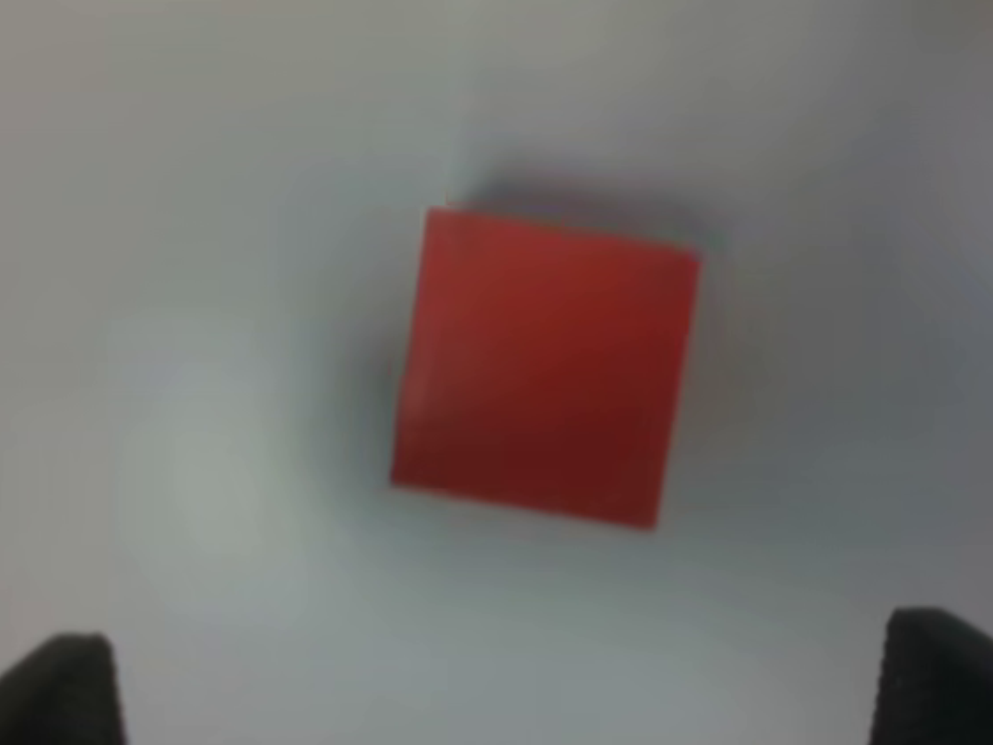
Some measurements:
How should I move — left/right, up/down — so the gripper aims at the red cube? Use a full sentence.
The sideways and vertical offset from the gripper's axis to the red cube is 0.5 inches to the right and 0.8 inches up.
Give the along-axis distance from the fingertip plane to the red cube. Use a full sentence.
To be level with the red cube, the gripper must still advance 1.7 inches.
